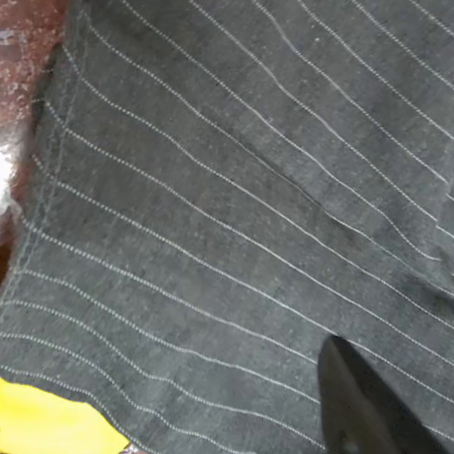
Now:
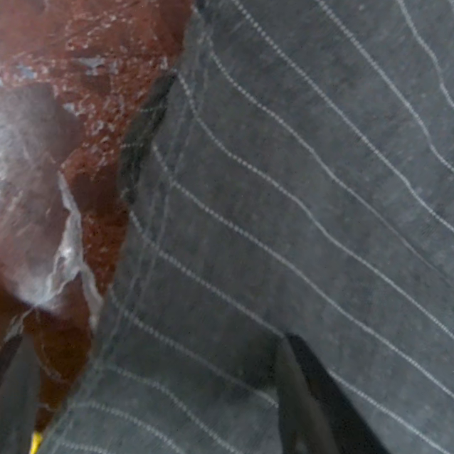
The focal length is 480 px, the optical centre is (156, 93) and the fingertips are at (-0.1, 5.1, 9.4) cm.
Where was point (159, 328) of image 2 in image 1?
[61, 238]
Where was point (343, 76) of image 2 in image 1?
[197, 37]
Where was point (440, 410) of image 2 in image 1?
[286, 280]
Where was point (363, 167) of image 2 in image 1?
[223, 106]
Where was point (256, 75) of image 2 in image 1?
[129, 41]
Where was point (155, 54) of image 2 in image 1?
[57, 24]
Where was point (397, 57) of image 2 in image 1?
[239, 20]
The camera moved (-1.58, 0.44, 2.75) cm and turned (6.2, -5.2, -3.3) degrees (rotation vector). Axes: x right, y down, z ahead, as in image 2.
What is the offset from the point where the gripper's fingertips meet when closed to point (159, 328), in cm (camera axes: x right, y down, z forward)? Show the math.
Same point in image 1: (61, 238)
Lens distortion: small
Without the rotation = (61, 238) rotated by (-6.2, 5.2, 3.3) degrees = (93, 289)
Disparity in x = 93 - 159 = -66 px
Pixels from centre = 93 - 156 = -63 px
Depth = (focal length * move right - pixels from centre * move ahead) / disparity = (480 * (-1.58) - (-63) * 2.75) / (-66) = (-758.4 - (-173.25)) / (-66) = -585.15 / (-66) = 8.9 cm
Right of the camera ~ 0.0 cm
Down from the camera ~ 4.1 cm
From the fingertips = (right, down, depth) - fingertips = (0.0, 4.1, 8.9) - (-0.1, 5.1, 9.4) = (0.1, -1.0, -0.5) cm
Is that point where the fingertips would close? maybe
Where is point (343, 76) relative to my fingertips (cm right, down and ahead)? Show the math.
Same point in image 1: (197, 37)
Lens distortion: small
Without the rotation = (197, 37) rotated by (-6.2, 5.2, 3.3) degrees = (243, 93)
Disparity in x = 243 - 343 = -100 px
Pixels from centre = 243 - 156 = 87 px
Depth = (focal length * move right - pixels from centre * move ahead) / disparity = (480 * (-1.58) - 87 * 2.75) / (-100) = (-758.4 - 239.25) / (-100) = -997.65 / (-100) = 10.0 cm
Right of the camera = (x - centre x) * depth / focal length = (343 - 156) * 10.0 / 480 = 3.9 cm
Down from the camera = (y - centre y) * depth / focal length = (76 - 93) * 10.0 / 480 = -0.4 cm
From the fingertips = (right, down, depth) - fingertips = (3.9, -0.4, 10.0) - (-0.1, 5.1, 9.4) = (4.0, -5.5, 0.6) cm
Is that point where the fingertips would close? no
